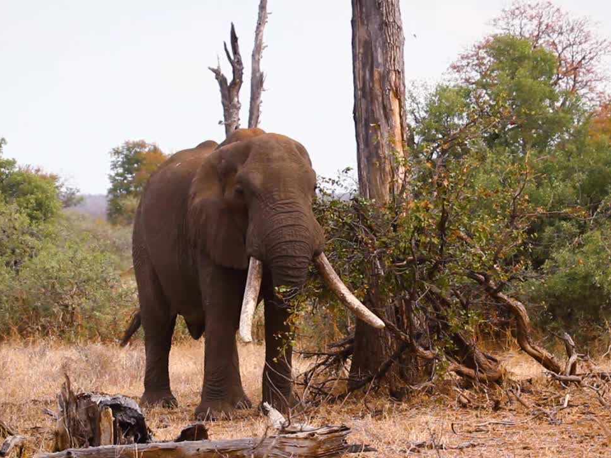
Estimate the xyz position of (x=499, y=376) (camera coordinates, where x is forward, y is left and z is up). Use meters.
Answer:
(16.63, -1.77, -1.35)

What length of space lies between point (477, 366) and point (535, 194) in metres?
13.5

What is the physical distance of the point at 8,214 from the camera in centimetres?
3631

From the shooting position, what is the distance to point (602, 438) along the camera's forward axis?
40.8 ft

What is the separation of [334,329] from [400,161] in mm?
8784

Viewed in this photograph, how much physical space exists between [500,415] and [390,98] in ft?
14.8

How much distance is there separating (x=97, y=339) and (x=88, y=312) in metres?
0.54

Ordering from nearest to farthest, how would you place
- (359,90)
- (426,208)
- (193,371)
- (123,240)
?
(426,208) < (359,90) < (193,371) < (123,240)

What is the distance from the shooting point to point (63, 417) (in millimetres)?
10725

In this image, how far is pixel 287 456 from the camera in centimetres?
985

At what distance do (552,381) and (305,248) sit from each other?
11.3 feet

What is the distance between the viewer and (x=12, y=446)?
1106 cm

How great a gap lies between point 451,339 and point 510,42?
2974 centimetres

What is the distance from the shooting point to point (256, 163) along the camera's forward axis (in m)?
15.2

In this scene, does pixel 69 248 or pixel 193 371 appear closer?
pixel 193 371

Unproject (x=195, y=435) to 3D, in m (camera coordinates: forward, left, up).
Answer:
(10.69, 0.64, -1.21)

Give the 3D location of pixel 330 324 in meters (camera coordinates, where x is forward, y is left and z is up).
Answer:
(24.44, -0.33, -1.28)

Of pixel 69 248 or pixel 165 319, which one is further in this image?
pixel 69 248

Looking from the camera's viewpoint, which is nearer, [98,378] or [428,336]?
[428,336]

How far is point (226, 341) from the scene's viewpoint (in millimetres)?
16222

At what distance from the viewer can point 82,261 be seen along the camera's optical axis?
3172 centimetres

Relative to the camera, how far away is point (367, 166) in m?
18.0

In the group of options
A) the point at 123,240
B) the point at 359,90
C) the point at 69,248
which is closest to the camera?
the point at 359,90
